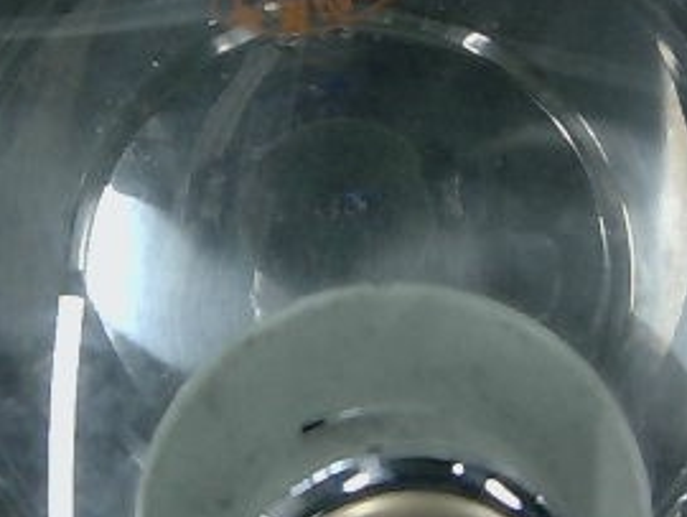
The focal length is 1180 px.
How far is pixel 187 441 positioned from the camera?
15.6 cm

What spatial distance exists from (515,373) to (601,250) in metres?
0.122

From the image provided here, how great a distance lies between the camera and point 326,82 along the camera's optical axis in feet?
0.833

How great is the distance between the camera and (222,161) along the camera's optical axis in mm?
259

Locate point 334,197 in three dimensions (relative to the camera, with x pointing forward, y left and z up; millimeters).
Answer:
(266, 2, 14)

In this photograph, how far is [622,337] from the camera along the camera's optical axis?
0.273 metres

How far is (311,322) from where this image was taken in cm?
15.5

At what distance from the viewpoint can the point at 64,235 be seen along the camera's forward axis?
252 millimetres

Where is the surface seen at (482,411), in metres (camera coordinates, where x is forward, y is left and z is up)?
(0.150, -0.017, -0.019)

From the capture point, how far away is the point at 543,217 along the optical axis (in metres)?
0.269

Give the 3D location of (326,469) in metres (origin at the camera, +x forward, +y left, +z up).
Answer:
(0.137, 0.002, -0.024)

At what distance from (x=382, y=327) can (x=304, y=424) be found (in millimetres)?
16

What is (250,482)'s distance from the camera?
0.146m

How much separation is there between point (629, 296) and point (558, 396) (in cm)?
12.0

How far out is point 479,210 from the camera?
10.61 inches
